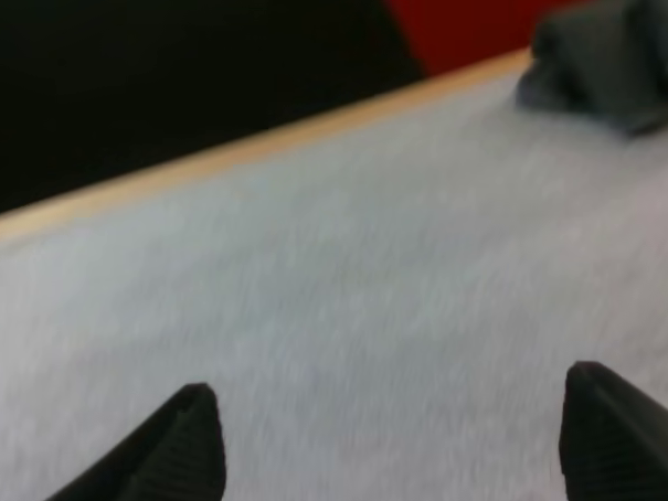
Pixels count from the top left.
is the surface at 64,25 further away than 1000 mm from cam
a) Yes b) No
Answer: b
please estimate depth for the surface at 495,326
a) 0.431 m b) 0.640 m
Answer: a
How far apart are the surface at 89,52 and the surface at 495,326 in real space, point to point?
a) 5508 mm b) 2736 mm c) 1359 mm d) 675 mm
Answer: d
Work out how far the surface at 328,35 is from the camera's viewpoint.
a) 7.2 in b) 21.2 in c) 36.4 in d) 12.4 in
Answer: c
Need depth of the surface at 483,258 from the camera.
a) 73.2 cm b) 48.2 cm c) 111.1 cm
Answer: b
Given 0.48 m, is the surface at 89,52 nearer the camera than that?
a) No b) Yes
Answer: a
